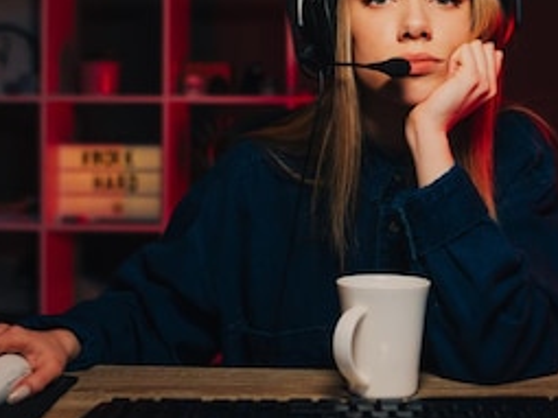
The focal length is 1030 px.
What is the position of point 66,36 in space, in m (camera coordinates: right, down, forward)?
(-0.71, -0.58, 3.44)

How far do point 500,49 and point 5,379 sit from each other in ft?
2.52

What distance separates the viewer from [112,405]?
886 mm

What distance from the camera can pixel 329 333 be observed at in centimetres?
139

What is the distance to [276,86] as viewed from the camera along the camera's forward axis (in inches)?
155

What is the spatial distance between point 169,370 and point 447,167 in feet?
1.26

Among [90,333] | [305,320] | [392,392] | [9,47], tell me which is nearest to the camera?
[392,392]

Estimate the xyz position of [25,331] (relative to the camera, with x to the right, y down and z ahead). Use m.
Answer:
(-0.26, 0.13, 1.10)

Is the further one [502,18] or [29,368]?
[502,18]

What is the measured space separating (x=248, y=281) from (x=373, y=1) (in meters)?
0.46

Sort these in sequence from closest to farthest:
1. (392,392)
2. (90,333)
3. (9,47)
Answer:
(392,392)
(90,333)
(9,47)

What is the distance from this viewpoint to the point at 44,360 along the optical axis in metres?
1.05

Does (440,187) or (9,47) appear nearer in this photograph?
(440,187)

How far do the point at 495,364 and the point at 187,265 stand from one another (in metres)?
0.51

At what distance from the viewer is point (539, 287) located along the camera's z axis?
1211 millimetres

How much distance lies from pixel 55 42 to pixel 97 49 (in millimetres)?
1985

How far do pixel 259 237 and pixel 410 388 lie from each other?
54 cm

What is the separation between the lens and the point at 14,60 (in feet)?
10.9

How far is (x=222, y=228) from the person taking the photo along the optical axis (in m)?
1.49

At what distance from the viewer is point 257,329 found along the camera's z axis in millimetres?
1477

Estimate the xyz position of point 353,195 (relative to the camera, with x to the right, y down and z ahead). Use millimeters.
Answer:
(101, -18, 1396)

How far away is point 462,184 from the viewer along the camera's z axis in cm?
114

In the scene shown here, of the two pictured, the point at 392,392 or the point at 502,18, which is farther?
the point at 502,18
